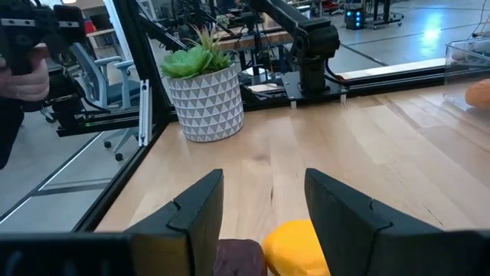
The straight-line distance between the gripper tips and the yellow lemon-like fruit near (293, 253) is 12cm.
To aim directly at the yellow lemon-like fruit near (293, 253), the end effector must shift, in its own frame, down.
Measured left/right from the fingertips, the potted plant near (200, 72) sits 9cm to the left.
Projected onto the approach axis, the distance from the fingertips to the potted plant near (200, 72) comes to 34cm.
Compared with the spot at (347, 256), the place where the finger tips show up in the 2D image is higher.
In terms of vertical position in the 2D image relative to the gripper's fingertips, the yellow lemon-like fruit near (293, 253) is further down.
